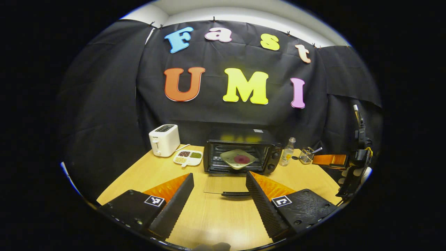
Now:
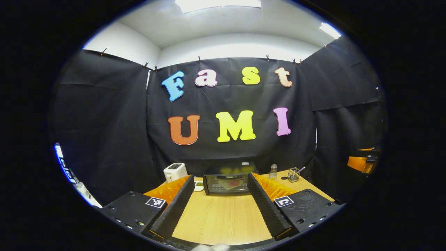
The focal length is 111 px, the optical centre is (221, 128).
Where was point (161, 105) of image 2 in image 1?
[159, 58]
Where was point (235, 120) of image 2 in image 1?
[247, 80]
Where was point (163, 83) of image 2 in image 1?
[166, 37]
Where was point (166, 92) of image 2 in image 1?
[167, 45]
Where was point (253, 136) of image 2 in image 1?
[266, 101]
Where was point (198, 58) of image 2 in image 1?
[213, 18]
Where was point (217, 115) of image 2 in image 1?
[227, 70]
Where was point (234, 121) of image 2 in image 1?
[246, 80]
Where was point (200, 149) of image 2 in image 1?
[200, 107]
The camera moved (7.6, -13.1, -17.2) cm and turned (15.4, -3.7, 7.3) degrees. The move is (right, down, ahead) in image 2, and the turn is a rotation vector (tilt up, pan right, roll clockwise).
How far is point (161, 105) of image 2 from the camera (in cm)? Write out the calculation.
Match in image 1: (159, 58)
Lens distortion: too large to triangulate
Depth by eye ≈ 92.2 cm
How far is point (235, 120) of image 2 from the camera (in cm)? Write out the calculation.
Match in image 1: (247, 80)
Lens distortion: too large to triangulate
Depth by eye ≈ 96.7 cm
